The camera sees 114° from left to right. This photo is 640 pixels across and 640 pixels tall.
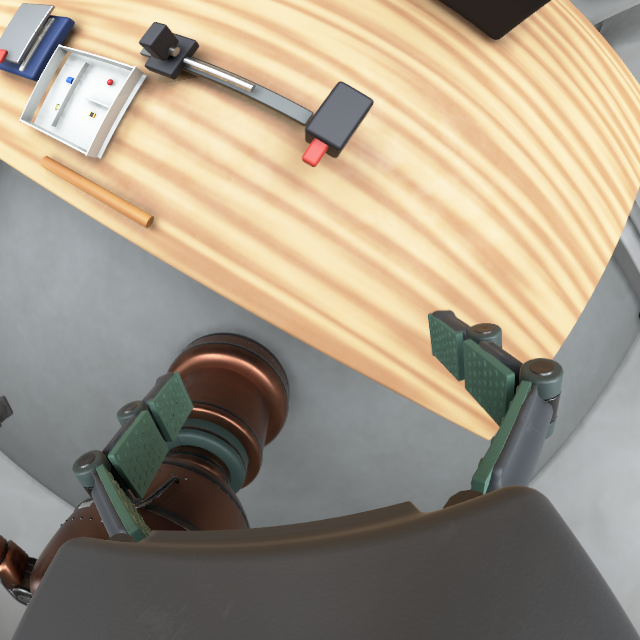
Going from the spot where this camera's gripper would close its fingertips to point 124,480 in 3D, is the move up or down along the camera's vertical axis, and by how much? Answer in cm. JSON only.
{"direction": "down", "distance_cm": 4.0}

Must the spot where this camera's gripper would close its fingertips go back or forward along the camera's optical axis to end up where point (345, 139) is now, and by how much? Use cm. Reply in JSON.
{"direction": "forward", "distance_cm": 15.9}

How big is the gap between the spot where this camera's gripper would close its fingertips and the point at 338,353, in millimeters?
366

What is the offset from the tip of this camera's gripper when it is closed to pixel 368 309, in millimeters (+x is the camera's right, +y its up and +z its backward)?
(86, 40, -342)

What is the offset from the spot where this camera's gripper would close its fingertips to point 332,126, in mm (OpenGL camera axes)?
(23, 244, -153)

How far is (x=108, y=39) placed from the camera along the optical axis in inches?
13.13

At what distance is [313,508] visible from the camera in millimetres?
1635

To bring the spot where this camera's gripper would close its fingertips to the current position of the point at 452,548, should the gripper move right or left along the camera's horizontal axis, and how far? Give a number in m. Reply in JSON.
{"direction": "right", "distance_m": 0.026}

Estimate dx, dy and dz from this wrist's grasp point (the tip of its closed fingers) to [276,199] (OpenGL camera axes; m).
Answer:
(-0.056, 0.202, -0.284)

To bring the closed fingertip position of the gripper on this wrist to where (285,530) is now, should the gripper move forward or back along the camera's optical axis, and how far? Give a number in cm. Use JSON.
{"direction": "back", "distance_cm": 12.1}

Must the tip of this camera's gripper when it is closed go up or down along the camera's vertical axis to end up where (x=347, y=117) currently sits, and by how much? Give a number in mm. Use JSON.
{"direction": "up", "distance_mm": 255}

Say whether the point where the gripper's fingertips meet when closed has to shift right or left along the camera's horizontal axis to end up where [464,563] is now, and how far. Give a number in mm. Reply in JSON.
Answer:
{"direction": "right", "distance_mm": 27}

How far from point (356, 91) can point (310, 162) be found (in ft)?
0.344

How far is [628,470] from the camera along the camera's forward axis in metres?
1.088

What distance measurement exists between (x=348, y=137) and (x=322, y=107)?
47mm

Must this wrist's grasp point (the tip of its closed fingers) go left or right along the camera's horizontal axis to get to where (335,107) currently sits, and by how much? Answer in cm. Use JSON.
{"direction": "right", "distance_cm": 2.6}

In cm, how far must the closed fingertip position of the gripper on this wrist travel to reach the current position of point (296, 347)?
116.1

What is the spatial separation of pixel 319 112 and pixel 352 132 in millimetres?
45

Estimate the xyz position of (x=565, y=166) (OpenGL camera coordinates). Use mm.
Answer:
(466, 291, -439)

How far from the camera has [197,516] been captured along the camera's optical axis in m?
0.503
